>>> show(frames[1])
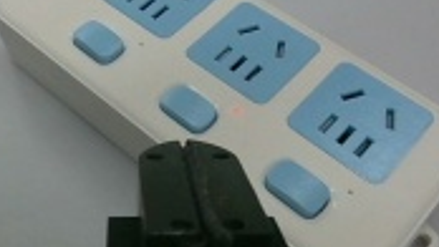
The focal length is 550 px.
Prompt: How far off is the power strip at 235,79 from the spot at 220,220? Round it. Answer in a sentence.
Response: Between the spot at 220,220 and the power strip at 235,79, the distance is 11 cm.

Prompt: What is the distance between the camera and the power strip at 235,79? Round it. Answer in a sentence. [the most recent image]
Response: Along the camera's viewing axis, the power strip at 235,79 is 18 cm out.

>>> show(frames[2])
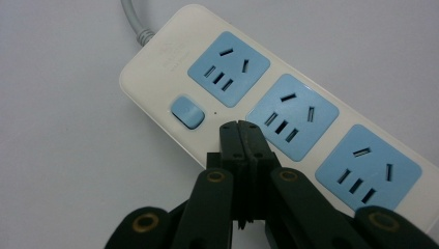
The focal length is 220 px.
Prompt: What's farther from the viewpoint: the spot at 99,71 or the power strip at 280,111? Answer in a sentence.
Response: Of the spot at 99,71 and the power strip at 280,111, the more remote from the camera is the spot at 99,71.

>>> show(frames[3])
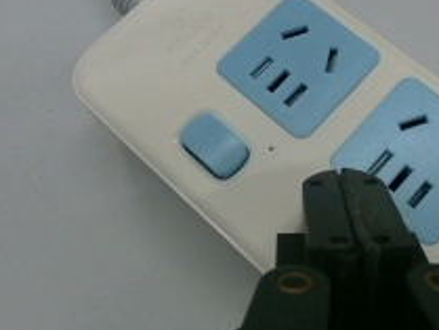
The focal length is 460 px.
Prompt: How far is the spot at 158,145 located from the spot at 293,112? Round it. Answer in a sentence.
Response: A straight line from the spot at 158,145 to the spot at 293,112 would be 4 cm long.

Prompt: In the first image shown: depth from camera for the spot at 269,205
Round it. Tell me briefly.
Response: The depth of the spot at 269,205 is 16 cm.

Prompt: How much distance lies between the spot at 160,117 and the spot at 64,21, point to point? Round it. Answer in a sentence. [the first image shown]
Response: The distance separating the spot at 160,117 and the spot at 64,21 is roughly 5 cm.

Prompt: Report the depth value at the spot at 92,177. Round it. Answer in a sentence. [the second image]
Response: The estimated depth of the spot at 92,177 from the camera is 15 cm.

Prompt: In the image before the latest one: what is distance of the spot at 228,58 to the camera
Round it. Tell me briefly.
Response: The spot at 228,58 sits 12 cm from the camera.

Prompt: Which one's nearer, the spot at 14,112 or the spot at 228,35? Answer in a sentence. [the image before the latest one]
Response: Looking at the spot at 14,112 and the spot at 228,35, the camera sits closer to the spot at 228,35.

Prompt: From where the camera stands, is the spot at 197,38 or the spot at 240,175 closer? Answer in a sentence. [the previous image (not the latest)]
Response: In the comparison between the spot at 197,38 and the spot at 240,175, the closer to the camera is the spot at 240,175.

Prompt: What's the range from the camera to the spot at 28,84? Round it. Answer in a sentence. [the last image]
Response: The camera is separated from the spot at 28,84 by 18 cm.

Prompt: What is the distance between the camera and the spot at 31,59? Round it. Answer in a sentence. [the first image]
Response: The z-distance from the camera to the spot at 31,59 is 20 cm.

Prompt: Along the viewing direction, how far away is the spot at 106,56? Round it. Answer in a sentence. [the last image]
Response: Looking through the camera, the spot at 106,56 is about 14 cm away.

